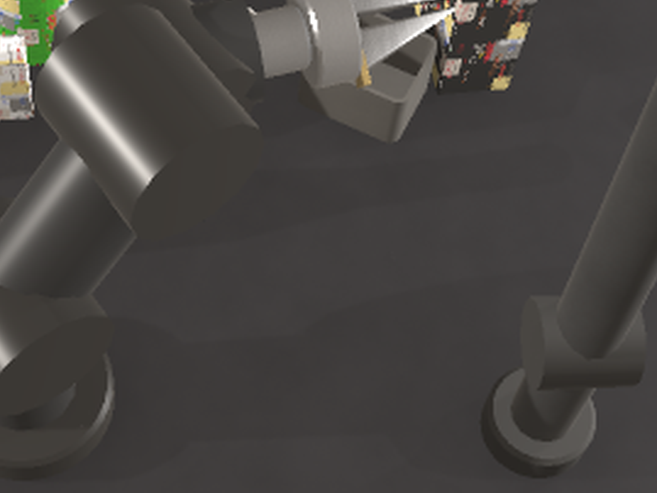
Of pixel (448, 91) and pixel (572, 462), the one farther from the camera is pixel (448, 91).
The z-distance from the camera to pixel (475, 30) is 1.252 metres.
In this image, the depth of pixel (257, 42) is roughly 1.023 metres.
